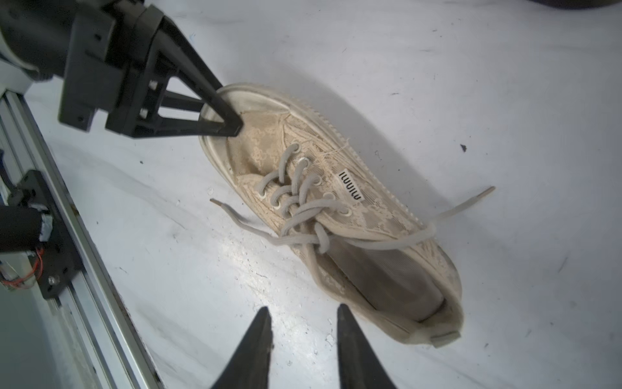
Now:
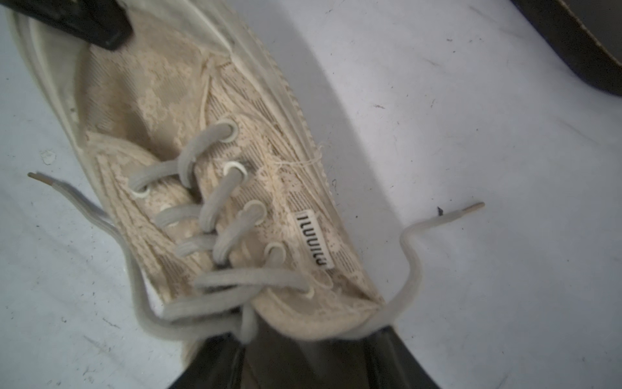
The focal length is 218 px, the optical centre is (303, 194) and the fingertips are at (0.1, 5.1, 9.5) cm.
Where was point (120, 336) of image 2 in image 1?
[268, 282]
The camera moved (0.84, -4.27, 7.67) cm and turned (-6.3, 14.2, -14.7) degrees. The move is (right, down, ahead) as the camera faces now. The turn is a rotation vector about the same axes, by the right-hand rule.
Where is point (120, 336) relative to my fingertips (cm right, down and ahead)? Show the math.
Same point in image 1: (268, 282)
Lens distortion: small
Corrected for the turn = (268, 282) rotated by (6.3, -14.2, 14.7) degrees = (192, 242)
Disparity in y = 242 - 336 = -94 px
Pixels from centre = 242 - 194 = 48 px
Depth = (focal length * move down - pixels from centre * move ahead) / disparity = (218 * (-4.27) - 48 * 7.67) / (-94) = (-930.86 - 368.16) / (-94) = -1299.02 / (-94) = 13.8 cm
Right of the camera ~ -11.6 cm
Down from the camera ~ 8.5 cm
From the fingertips = (right, down, depth) - fingertips = (-11.6, 8.5, 13.8) - (0.1, 5.1, 9.5) = (-11.7, 3.4, 4.3) cm
Between the fingers? no
